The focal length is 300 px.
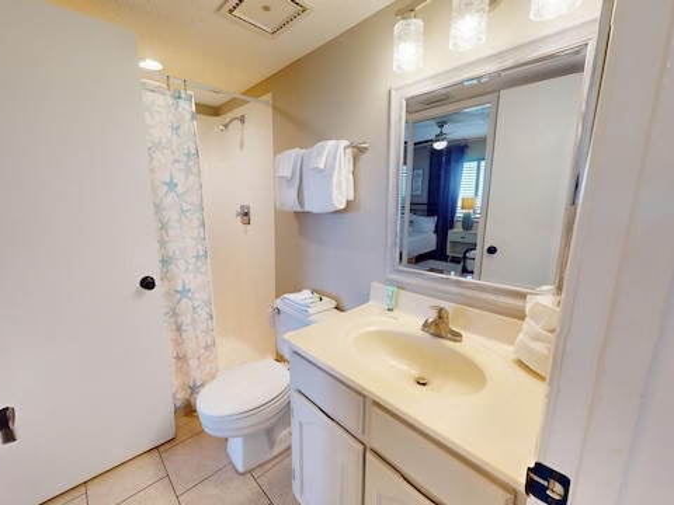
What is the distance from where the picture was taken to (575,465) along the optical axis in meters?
0.42

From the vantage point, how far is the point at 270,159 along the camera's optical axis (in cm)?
205

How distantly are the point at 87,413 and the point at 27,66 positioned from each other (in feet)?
4.66

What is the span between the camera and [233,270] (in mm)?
2577

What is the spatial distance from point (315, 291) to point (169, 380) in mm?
921

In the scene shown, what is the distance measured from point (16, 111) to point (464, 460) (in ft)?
5.70

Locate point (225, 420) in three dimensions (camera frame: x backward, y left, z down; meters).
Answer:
(-1.27, 0.49, 0.73)

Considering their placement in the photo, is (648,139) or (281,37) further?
(281,37)

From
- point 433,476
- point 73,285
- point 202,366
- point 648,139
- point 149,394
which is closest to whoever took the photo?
point 648,139

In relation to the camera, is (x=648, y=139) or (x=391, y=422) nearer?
(x=648, y=139)

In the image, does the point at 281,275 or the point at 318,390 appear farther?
the point at 281,275

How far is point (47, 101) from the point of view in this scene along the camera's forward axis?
1040 millimetres

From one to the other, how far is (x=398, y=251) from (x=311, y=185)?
0.57 meters

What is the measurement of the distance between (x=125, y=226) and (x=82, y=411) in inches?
33.4

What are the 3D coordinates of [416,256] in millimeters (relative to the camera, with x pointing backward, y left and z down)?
(-1364, -336, 15)

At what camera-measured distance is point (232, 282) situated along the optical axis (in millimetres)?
2602

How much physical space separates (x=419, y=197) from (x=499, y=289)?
0.47 metres

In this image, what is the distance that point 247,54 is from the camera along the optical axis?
5.31 feet

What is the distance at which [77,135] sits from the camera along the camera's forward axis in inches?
43.9

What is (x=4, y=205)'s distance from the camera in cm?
100

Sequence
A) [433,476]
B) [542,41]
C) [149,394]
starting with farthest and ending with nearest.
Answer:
[149,394], [542,41], [433,476]

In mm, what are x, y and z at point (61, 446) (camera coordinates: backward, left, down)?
(-1217, 1208, 846)

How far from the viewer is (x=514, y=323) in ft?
3.54
